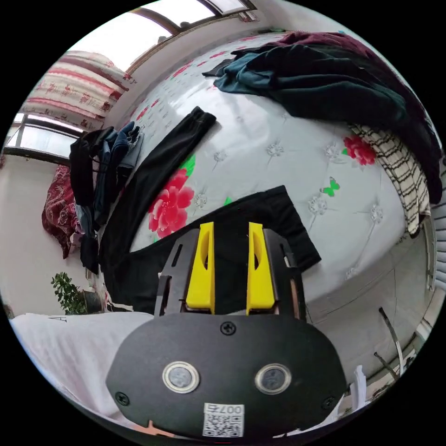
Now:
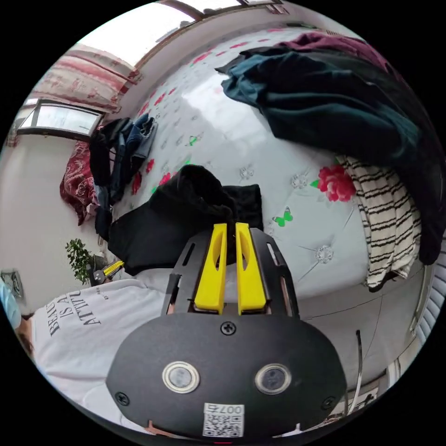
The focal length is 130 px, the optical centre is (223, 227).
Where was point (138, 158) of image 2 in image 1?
[124, 169]
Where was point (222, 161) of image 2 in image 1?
[240, 144]
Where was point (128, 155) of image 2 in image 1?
[114, 165]
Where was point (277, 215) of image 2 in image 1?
[323, 186]
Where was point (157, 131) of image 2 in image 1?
[143, 140]
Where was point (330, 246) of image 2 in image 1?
[378, 205]
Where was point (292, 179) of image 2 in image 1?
[324, 150]
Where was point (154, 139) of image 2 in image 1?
[142, 148]
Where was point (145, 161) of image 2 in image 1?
[132, 172]
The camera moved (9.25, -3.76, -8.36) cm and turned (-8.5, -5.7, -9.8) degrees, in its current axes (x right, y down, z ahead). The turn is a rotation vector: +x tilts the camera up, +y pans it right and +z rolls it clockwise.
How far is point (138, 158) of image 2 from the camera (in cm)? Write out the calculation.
In image 1: (124, 169)
Lens distortion: too large to triangulate
Depth ≈ 51.0 cm
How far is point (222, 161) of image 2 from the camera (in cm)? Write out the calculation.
In image 1: (240, 144)
Lens distortion: too large to triangulate
Depth ≈ 29.0 cm
